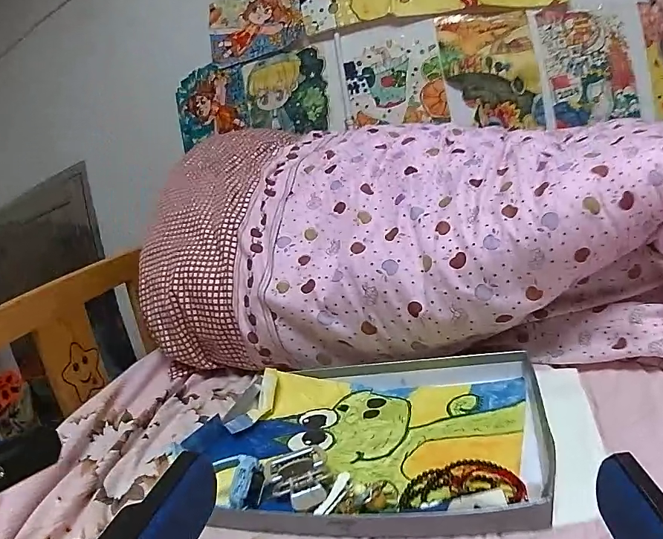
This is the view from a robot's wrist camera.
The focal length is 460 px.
> State how much farther from the camera pixel (x=247, y=22) is than pixel (x=334, y=408). Use cm. Reply in plain English.
Along the viewing axis, pixel (x=247, y=22) lies beyond pixel (x=334, y=408) by 68.9 centimetres.
> Now find how far pixel (x=475, y=368) is from pixel (x=524, y=473). Use cm. Reply in plain English.
Measured point to point, pixel (x=524, y=473) and pixel (x=475, y=368) are 17.4 centimetres apart.
> Tell me the distance from the viewpoint to pixel (x=370, y=47). Use cm. Reply in plain English.
Seen from the camera, pixel (x=370, y=47) lies at a depth of 115.3 centimetres.
> Need to know the nearer one: pixel (x=614, y=152) or pixel (x=524, y=473). Reply in plain English.
Looking at pixel (x=614, y=152) and pixel (x=524, y=473), what sits nearer the lens is pixel (x=524, y=473).
> Depth estimate for pixel (x=655, y=400), please. Use cm. Reply in plain English.
The image puts pixel (x=655, y=400) at a depth of 36.5 centimetres.
